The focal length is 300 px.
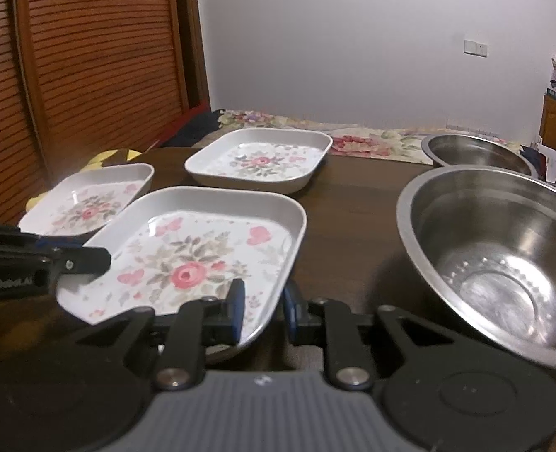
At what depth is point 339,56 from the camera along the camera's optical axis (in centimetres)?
179.4

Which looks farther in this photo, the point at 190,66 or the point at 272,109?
the point at 272,109

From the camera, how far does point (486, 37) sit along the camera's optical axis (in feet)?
4.405

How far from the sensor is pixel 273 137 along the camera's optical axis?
41.1 centimetres

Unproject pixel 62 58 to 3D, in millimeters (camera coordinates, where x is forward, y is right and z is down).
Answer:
(613, -610, -473)

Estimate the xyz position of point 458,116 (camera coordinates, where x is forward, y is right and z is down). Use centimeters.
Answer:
(172.6, 123.7, -72.5)

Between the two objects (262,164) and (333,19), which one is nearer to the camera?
(262,164)

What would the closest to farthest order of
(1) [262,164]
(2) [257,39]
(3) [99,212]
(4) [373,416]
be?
(4) [373,416], (3) [99,212], (1) [262,164], (2) [257,39]

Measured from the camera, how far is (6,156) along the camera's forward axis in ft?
1.789

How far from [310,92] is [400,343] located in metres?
2.168

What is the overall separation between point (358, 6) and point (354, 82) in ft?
1.773

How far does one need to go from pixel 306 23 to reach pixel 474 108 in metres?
1.270

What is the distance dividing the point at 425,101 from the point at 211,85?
1.607m

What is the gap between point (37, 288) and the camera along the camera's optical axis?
121 millimetres

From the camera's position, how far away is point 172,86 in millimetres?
1126

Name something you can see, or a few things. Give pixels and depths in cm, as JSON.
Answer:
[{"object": "slatted wooden door", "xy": [68, 59], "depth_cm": 63.7}, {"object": "large steel bowl", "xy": [504, 258], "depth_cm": 18.8}]

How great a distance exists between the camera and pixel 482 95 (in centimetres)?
157.6

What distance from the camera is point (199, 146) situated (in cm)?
109.5
